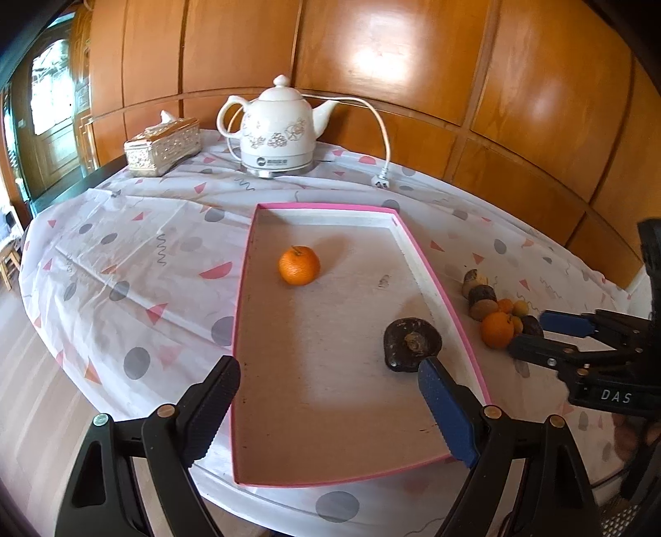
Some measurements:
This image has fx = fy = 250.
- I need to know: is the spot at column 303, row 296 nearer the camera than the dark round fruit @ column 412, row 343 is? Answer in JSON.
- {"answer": false}
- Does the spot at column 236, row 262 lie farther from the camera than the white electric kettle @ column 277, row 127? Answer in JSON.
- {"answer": false}
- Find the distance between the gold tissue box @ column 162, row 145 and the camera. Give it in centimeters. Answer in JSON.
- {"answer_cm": 39.7}
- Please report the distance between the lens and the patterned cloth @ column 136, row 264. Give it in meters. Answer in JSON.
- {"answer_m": 0.248}
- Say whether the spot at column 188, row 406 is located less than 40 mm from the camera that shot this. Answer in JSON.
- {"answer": false}
